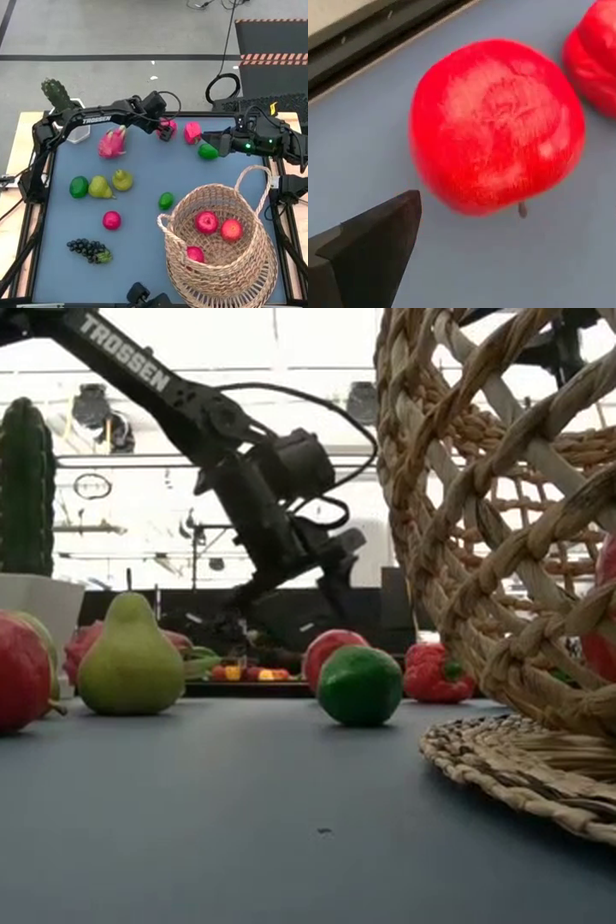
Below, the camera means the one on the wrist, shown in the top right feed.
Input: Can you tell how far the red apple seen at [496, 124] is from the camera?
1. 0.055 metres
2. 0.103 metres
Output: 2. 0.103 metres
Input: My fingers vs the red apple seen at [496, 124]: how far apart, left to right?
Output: 0.009 metres left.
